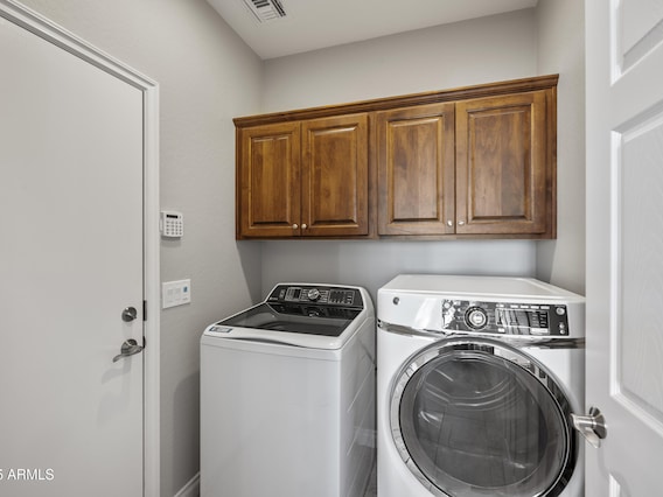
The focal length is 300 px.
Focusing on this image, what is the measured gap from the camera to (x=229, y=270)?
1.99 meters

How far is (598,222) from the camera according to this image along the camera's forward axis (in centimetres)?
70

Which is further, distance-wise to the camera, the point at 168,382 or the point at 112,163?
the point at 168,382

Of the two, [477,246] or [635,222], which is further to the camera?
[477,246]

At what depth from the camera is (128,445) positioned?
136cm

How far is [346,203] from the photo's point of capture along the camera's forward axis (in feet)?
5.89

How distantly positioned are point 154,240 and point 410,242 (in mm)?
1501

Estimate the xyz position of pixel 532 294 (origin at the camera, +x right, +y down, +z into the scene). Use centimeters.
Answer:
(81, 18, 115)

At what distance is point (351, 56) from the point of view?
84.1 inches

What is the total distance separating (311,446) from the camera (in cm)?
128

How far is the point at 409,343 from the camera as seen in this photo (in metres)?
1.16

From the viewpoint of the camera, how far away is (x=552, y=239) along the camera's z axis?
1.50 metres

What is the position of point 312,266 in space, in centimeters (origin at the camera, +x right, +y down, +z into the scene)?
(-14, 14, 225)

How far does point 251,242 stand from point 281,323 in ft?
2.92

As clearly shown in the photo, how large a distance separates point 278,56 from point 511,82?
5.56 ft

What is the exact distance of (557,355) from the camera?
0.99 meters

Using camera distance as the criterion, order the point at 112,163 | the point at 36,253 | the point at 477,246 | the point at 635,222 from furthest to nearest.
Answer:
the point at 477,246 > the point at 112,163 > the point at 36,253 > the point at 635,222

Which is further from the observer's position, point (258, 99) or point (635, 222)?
point (258, 99)

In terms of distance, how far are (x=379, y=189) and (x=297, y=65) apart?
131 centimetres

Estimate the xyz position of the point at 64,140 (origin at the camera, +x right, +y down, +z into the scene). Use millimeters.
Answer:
(-975, -397, 1133)

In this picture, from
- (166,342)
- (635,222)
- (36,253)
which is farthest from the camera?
(166,342)

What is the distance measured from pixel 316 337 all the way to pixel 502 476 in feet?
2.90

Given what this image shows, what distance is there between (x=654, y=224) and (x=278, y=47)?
2.41 meters
